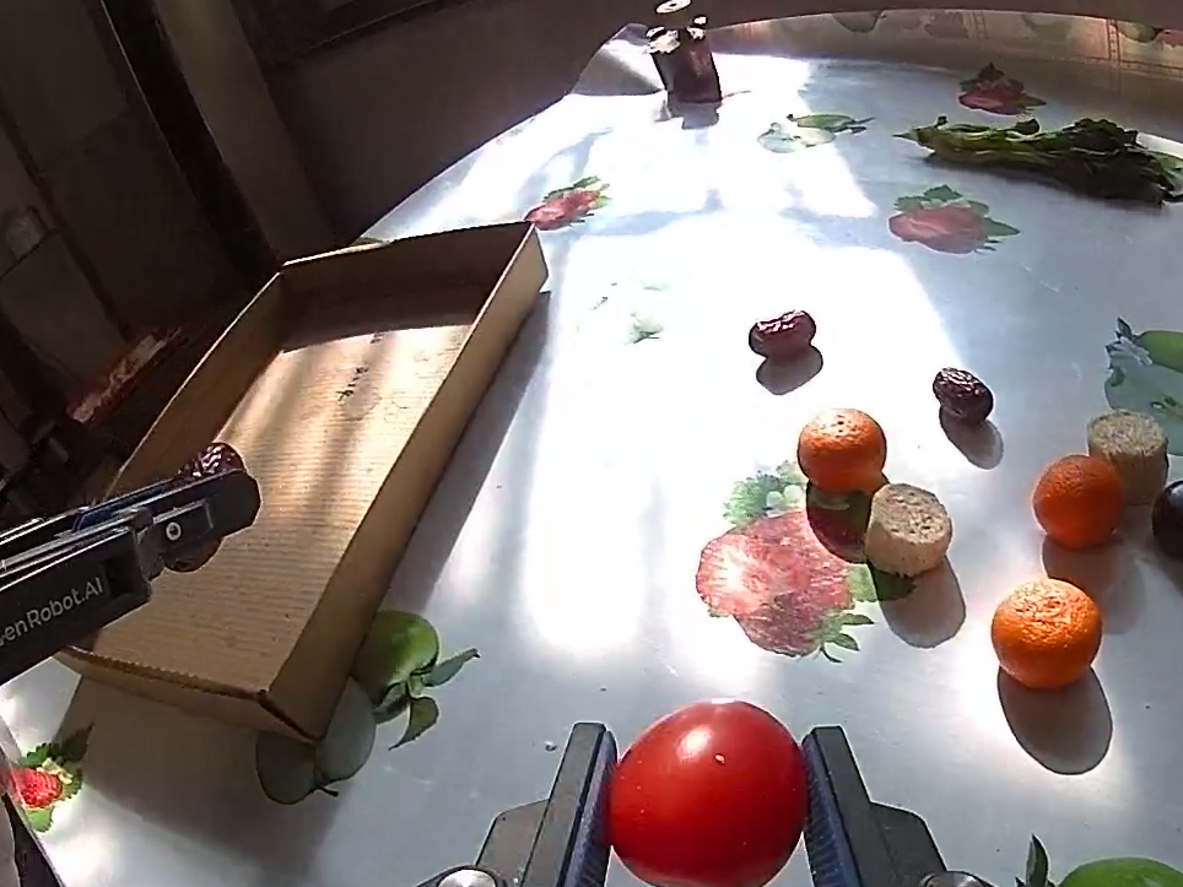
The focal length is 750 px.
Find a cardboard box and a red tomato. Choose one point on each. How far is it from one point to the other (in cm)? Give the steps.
Cardboard box: at (346, 380), depth ≈ 38.9 cm
Red tomato: at (708, 796), depth ≈ 10.1 cm
Difference across the image ≈ 24.1 cm
Depth difference = 38.9 - 10.1 = 28.8 cm
Total distance = √(difference across the image² + depth difference²) = √(24.1² + 28.8²) = 37.6 cm
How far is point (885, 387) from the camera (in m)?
0.306
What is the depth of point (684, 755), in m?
0.104
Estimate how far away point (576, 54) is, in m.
1.316
